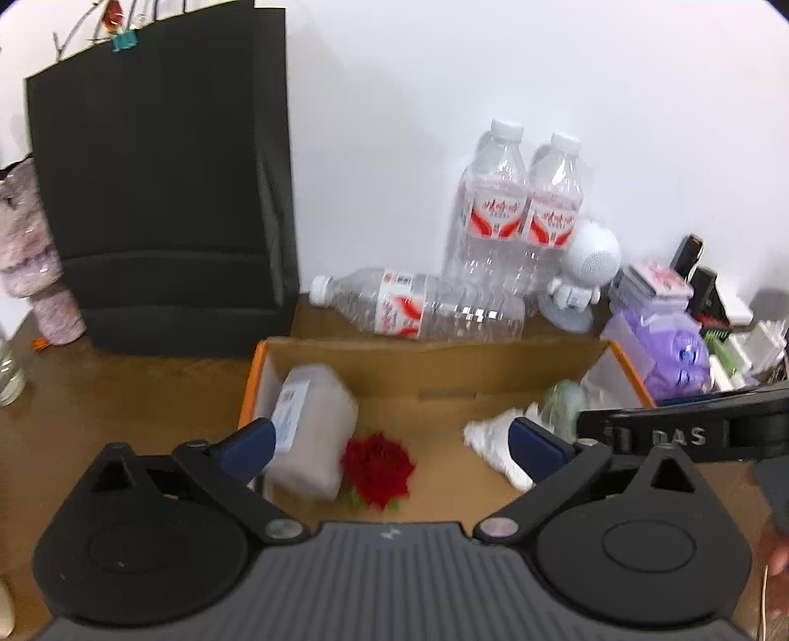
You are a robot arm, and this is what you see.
To centre the white astronaut speaker at 587,267 by trimming the frame, which side should I trim, right or left?
=> left
Taking horizontal pixel position as a number rising toward the right, does the white astronaut speaker at 587,267 score lower than the red flower at 377,469?
=> no
Should the photographer's focus distance for the white astronaut speaker at 587,267 be set nearer or farther compared with that for the frosted plastic jar at 311,429?
=> farther
